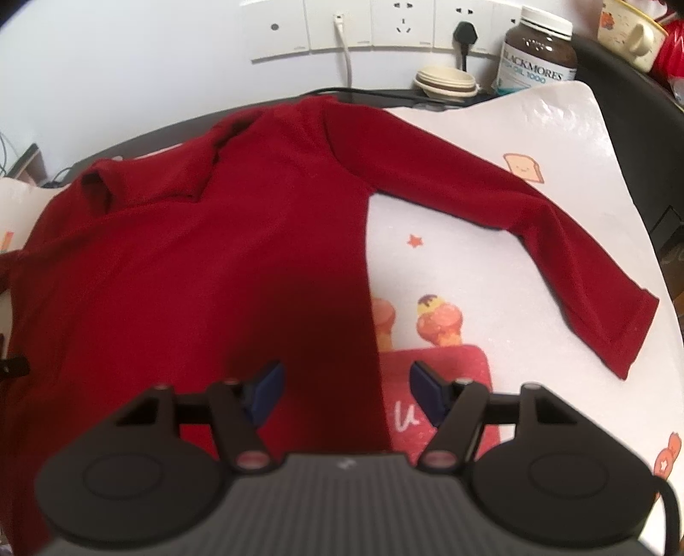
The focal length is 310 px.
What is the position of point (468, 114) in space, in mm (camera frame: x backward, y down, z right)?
(-314, -222, 148)

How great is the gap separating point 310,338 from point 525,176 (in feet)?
0.87

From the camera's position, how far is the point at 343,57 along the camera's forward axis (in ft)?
1.09

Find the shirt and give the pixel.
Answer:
[192,278]

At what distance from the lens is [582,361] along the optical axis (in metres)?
0.18

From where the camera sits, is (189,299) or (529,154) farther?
(529,154)

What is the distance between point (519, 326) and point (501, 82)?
1.043 ft

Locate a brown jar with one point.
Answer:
(538, 51)

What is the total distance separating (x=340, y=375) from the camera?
0.19 m

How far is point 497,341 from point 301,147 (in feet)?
0.82

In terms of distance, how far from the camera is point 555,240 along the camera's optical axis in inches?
8.22

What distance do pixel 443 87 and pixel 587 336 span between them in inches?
13.02

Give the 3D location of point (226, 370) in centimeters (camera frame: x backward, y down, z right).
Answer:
(-18.9, 4.3, -7.4)

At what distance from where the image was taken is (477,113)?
311mm

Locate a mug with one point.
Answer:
(632, 34)

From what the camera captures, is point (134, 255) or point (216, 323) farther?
point (134, 255)

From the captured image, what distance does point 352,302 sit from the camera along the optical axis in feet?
0.69

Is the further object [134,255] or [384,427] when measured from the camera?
[134,255]

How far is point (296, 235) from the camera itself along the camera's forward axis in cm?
23.9

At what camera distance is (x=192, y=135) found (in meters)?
0.34
